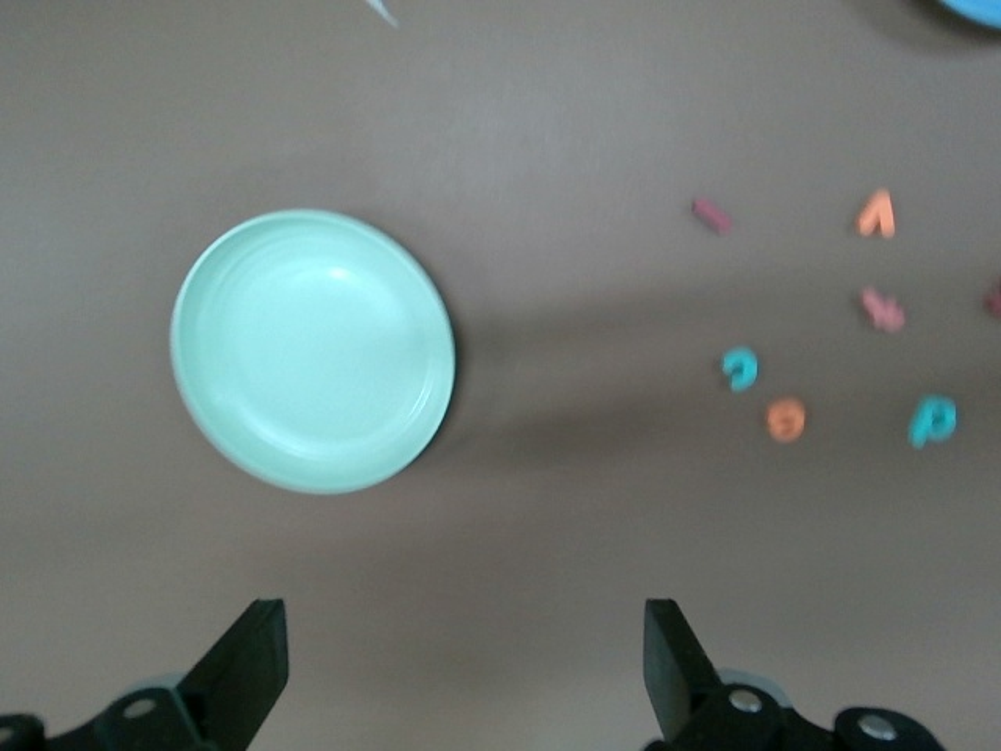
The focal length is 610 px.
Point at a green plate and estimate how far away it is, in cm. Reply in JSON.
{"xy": [315, 348], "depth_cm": 43.2}
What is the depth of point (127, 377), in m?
0.450
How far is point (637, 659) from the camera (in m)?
0.490
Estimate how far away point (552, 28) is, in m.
0.379
